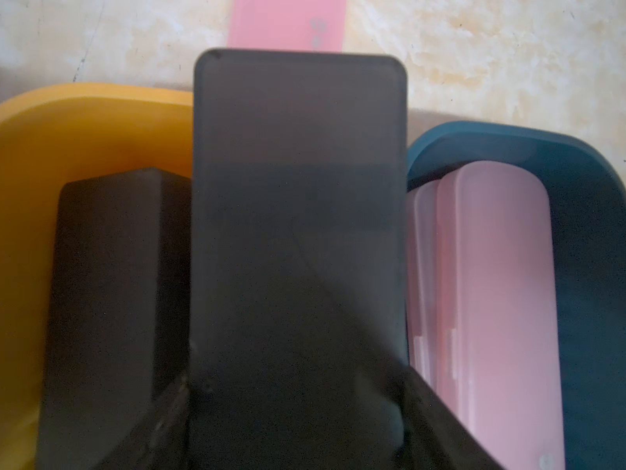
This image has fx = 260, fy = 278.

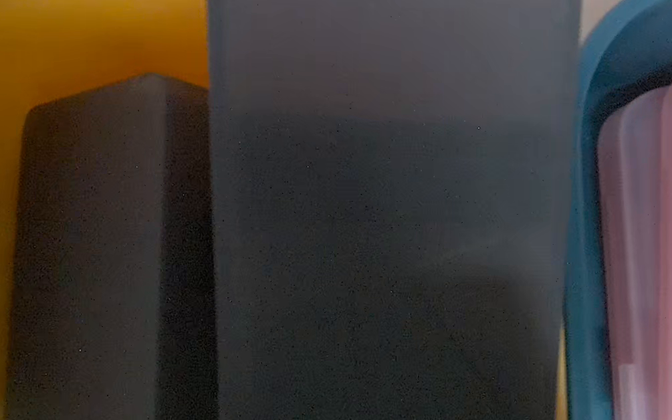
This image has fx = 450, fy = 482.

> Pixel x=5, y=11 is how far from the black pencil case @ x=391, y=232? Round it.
11 cm
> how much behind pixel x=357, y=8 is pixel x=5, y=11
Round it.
4 cm
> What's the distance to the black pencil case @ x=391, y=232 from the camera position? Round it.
8 cm
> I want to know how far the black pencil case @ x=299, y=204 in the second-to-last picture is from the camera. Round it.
8 cm
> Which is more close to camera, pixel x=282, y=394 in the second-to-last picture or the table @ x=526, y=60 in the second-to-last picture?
Pixel x=282, y=394 in the second-to-last picture
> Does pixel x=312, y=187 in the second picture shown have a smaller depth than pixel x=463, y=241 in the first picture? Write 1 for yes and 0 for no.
1
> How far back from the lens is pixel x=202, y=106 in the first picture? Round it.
8 cm
